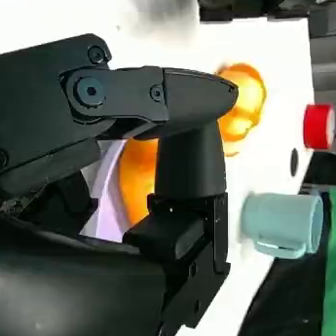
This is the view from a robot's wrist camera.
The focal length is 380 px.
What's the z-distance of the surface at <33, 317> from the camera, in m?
0.057
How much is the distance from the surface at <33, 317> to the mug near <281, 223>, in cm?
47.0
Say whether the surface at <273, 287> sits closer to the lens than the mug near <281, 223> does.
No.
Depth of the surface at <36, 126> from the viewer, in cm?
7.5
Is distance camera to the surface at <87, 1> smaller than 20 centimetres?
No.
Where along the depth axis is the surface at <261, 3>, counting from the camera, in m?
0.298
